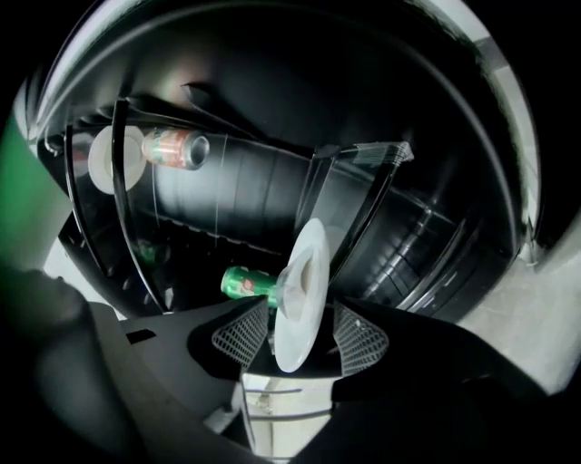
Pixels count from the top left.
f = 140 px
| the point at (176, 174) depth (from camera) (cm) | 27.4 |
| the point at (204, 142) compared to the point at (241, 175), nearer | point at (204, 142) |
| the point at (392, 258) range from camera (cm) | 22.3 |
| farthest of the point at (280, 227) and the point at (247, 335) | point at (280, 227) |
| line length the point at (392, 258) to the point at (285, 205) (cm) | 25.7 |
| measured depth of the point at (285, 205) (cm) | 32.9 |
